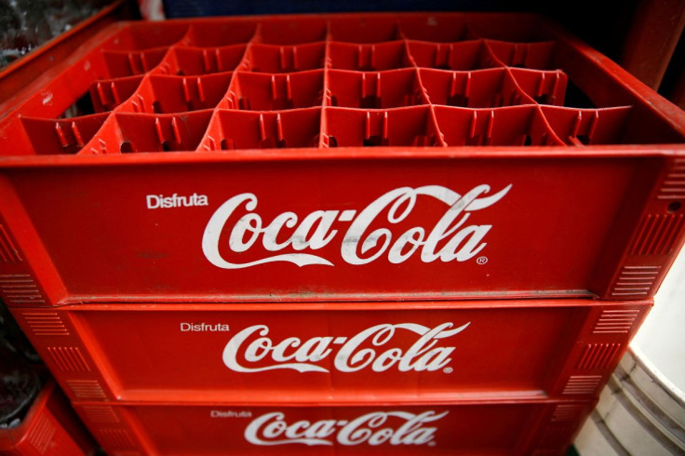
So how long's the grid of dividers? Measure in cm. A rough figure will do. Answer in JSON.
Answer: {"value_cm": 45}
Distance of the red plastic crate at [334, 351] from the lens? Measure in cm. A rough figure will do. Answer in JSON.
Answer: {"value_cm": 38}
Sanity check: how long is the red plastic crate at [334, 351] really? Measure in cm. A rough figure will do. Answer in JSON.
Answer: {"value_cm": 42}
Estimate the camera's range to the grid of dividers. Measure in cm. A rough figure will do. Answer in JSON.
Answer: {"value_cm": 36}
